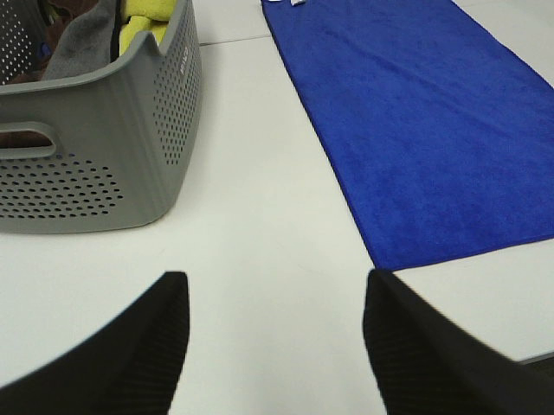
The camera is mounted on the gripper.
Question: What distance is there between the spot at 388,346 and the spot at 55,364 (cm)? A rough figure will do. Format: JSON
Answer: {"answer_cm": 7}

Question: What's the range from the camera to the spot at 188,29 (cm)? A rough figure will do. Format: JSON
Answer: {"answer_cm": 48}

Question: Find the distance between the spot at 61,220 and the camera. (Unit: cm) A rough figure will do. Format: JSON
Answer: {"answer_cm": 43}

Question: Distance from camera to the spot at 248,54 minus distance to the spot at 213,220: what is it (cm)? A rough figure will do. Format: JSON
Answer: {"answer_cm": 21}

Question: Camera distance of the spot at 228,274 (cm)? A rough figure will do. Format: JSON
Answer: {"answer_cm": 41}

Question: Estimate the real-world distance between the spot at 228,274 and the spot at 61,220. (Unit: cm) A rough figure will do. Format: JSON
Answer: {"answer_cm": 18}

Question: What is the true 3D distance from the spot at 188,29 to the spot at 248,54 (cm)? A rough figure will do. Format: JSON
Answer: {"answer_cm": 20}

